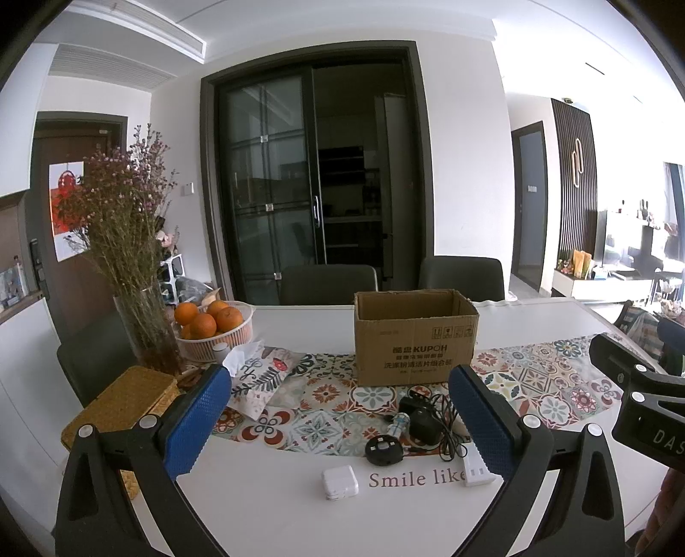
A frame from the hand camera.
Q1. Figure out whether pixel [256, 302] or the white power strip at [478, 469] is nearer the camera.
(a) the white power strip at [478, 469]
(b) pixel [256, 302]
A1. a

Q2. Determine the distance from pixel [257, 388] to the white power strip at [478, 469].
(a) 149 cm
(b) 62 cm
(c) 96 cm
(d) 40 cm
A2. d

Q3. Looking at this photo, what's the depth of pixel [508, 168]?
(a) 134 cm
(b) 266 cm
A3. a

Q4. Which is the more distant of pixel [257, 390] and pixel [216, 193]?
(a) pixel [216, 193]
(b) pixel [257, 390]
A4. a

